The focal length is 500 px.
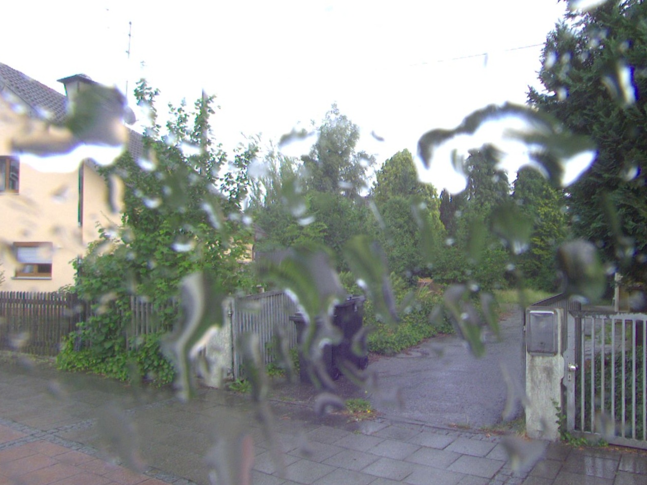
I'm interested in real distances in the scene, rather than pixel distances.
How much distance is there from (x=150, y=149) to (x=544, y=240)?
3655cm

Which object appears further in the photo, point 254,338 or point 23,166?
point 23,166

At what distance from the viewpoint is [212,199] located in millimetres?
7727

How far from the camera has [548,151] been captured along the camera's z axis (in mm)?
4893

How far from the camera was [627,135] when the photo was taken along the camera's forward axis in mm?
3837

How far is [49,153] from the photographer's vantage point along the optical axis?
16961mm

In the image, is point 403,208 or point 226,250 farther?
point 403,208

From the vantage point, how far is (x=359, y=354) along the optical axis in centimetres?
696

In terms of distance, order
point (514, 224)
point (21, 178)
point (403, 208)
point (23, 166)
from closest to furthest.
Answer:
point (23, 166)
point (21, 178)
point (403, 208)
point (514, 224)

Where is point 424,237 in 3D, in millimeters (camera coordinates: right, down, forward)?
(4362, -204, 21044)

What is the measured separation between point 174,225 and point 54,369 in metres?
2.70

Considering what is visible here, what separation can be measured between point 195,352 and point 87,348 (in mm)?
2171

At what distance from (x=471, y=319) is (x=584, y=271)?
1872cm

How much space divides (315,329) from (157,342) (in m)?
2.07

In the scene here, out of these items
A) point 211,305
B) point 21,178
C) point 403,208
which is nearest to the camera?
point 211,305

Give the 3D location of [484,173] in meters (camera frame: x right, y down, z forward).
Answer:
(13.03, -5.36, 39.25)

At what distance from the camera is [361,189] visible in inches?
1666

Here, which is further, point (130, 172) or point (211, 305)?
point (130, 172)

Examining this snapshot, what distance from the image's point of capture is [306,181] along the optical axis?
4660 centimetres

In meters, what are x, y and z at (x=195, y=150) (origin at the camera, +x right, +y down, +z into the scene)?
(-1.82, -1.26, 7.53)

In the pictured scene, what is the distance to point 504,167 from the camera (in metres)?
39.2

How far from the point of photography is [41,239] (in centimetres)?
1682

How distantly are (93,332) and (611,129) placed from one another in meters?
6.71
